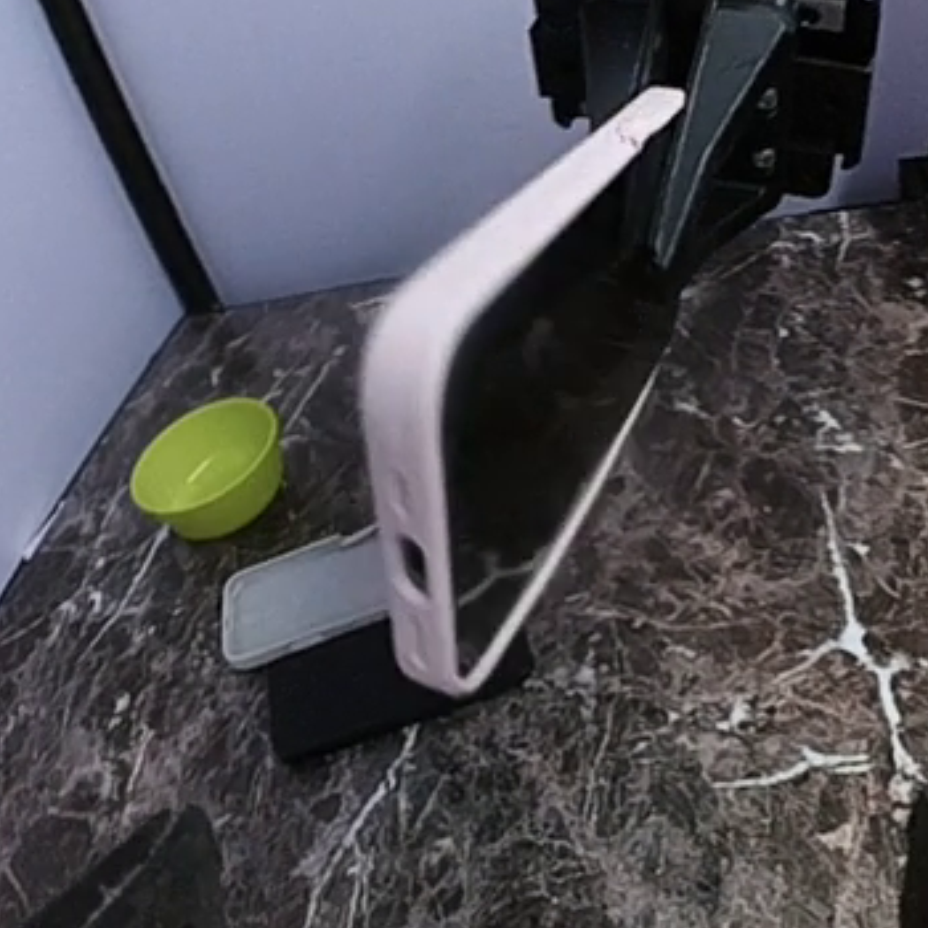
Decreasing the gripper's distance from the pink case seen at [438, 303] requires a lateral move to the left.
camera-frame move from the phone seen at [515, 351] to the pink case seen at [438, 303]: 1.0 cm left, 0.6 cm up and 1.4 cm back
